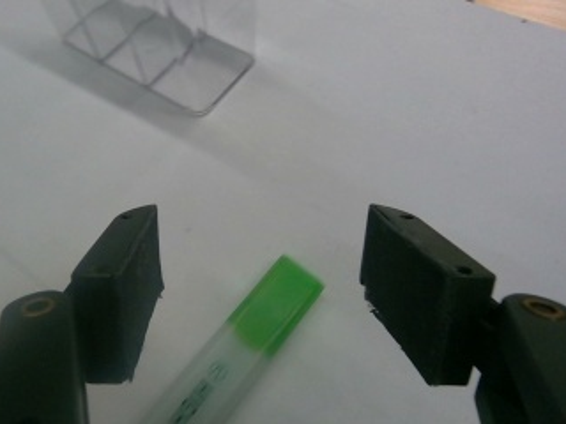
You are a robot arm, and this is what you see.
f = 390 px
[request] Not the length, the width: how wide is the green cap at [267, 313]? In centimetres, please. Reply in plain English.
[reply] A grasp on the green cap at [267, 313] requires a jaw opening of about 2.3 cm.
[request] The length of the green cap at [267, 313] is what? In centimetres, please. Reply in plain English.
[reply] Along its longest axis, the green cap at [267, 313] measures 3.9 cm.
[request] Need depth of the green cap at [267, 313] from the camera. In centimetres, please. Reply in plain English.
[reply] The green cap at [267, 313] lies at roughly 16.3 cm from the camera.
